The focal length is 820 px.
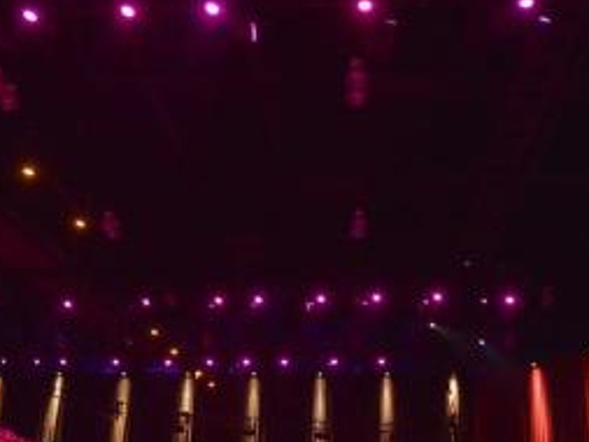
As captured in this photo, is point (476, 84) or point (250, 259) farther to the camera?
point (250, 259)

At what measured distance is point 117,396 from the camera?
3059 cm

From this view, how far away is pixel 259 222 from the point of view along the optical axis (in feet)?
53.8

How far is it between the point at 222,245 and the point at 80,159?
13.9ft

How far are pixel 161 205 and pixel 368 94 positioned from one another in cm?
646

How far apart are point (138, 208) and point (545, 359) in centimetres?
1272

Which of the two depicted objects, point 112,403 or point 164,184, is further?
point 112,403

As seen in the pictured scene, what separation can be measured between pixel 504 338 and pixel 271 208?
27.2 ft

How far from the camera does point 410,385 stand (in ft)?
94.6

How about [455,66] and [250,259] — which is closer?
[455,66]

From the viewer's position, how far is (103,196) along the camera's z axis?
53.1ft

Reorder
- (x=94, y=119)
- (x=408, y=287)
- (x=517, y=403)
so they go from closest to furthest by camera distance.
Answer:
(x=94, y=119), (x=408, y=287), (x=517, y=403)

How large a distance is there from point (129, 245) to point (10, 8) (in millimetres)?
9793

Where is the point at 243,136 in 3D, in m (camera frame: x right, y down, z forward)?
(-0.80, -1.33, 13.23)

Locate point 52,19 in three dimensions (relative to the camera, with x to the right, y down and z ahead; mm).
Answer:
(-2731, -2263, 9682)

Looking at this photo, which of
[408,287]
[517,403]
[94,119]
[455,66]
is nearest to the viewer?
[455,66]

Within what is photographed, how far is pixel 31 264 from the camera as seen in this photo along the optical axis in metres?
20.0

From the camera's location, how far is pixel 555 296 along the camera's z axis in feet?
57.8

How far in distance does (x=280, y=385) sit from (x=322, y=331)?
18.6ft

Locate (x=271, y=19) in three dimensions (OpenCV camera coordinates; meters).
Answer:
(-0.26, -2.37, 10.00)

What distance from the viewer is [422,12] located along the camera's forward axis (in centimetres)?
974

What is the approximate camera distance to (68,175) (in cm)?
1526

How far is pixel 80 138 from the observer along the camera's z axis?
13.8 meters
